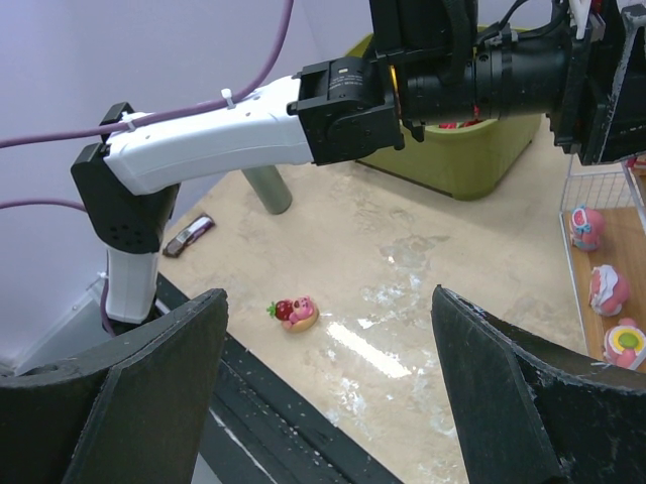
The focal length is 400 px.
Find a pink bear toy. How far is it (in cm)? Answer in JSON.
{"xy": [609, 286], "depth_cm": 45.1}
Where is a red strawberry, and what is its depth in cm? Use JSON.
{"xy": [279, 310], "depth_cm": 61.2}
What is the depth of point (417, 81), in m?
0.285
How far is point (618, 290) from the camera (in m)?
0.448
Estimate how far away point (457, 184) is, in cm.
64.8
